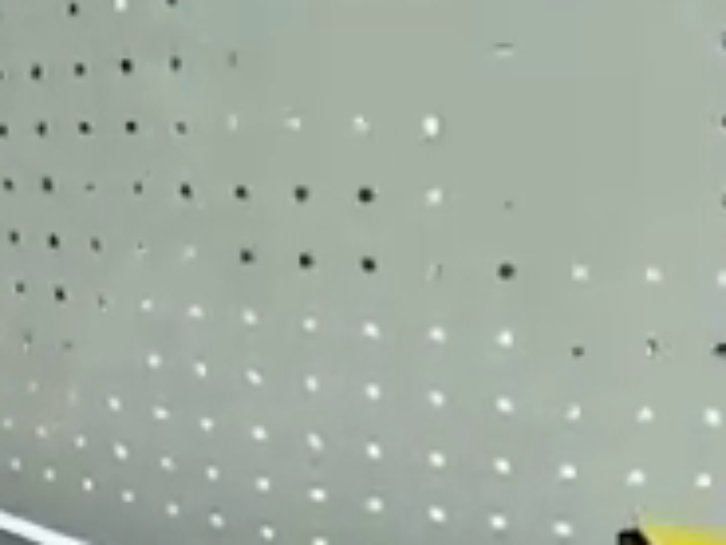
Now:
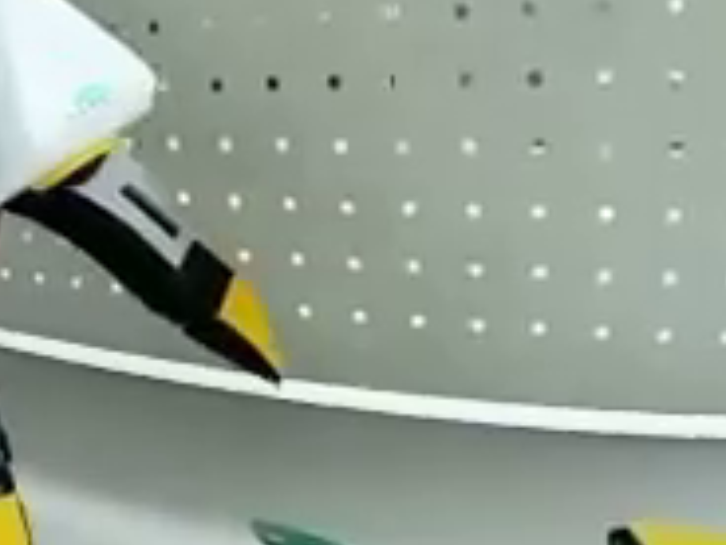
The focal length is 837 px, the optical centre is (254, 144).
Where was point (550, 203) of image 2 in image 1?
[579, 462]
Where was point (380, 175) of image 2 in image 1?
[410, 424]
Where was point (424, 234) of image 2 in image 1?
[449, 484]
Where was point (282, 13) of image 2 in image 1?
[324, 256]
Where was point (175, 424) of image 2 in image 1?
out of view
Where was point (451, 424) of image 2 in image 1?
out of view
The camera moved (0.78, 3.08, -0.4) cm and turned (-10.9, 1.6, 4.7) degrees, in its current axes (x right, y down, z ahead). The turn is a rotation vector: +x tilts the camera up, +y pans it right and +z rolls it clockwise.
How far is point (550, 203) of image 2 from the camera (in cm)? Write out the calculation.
Same point in image 1: (579, 462)
Lens distortion: too large to triangulate
Estimated depth ≈ 29.9 cm
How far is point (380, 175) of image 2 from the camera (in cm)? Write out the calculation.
Same point in image 1: (410, 424)
Lens distortion: too large to triangulate
Estimated depth ≈ 32.7 cm
